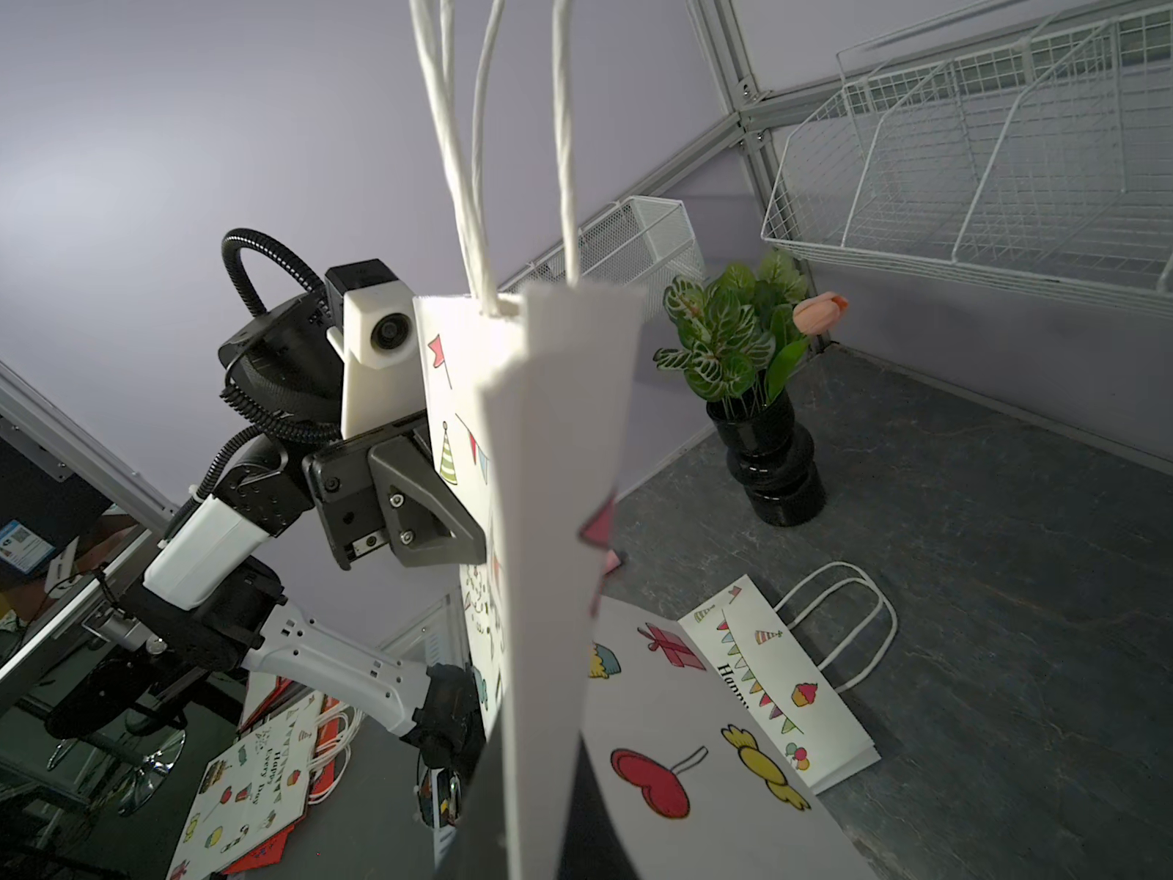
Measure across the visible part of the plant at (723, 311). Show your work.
Real size ~ 15.6 cm
Edges: (676, 278), (797, 364)
Apparent size = sqrt((797 - 676)**2 + (364 - 278)**2) = 148 px
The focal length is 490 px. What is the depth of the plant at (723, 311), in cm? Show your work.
Distance from the camera = focal length * real size / apparent size = 490 * 15.6 / 148 = 51.6 cm
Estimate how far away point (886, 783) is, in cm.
42.0
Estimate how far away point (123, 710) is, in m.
1.32
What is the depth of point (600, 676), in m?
0.16
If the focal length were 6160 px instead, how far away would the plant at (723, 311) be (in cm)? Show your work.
Distance from the camera = focal length * real size / apparent size = 6160 * 15.6 / 148 = 649.3 cm
